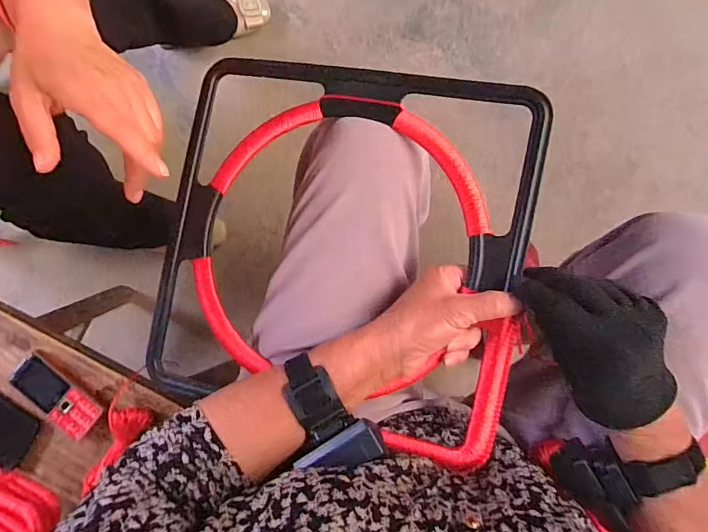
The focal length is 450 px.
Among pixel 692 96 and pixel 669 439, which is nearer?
pixel 669 439

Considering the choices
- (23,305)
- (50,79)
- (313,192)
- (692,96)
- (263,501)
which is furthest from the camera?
(23,305)

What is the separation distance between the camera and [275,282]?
0.423 meters

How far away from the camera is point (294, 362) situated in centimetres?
36.5

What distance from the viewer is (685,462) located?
0.336 m

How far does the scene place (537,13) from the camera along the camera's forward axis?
89.4 cm

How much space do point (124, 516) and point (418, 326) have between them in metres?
0.236

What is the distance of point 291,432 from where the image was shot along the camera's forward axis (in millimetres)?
350

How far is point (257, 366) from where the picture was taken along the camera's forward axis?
0.418 meters

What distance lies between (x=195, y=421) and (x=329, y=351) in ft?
0.373

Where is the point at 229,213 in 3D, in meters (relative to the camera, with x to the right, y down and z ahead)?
(-0.244, -0.102, 0.892)

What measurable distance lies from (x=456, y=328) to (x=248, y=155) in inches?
9.91

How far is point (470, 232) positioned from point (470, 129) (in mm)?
563

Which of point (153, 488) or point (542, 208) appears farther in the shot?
point (542, 208)

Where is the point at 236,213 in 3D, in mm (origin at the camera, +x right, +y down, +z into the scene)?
(-231, -103, 891)

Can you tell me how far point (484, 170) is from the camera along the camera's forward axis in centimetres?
88.8

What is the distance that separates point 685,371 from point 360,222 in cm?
30.9

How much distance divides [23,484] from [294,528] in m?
0.560

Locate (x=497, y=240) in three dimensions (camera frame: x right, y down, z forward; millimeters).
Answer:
(121, -21, 378)

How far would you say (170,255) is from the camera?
0.447 meters

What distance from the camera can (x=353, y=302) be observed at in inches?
15.84

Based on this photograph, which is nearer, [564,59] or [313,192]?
[313,192]

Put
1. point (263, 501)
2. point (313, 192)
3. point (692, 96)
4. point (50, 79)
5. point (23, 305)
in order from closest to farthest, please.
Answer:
1. point (263, 501)
2. point (50, 79)
3. point (313, 192)
4. point (692, 96)
5. point (23, 305)
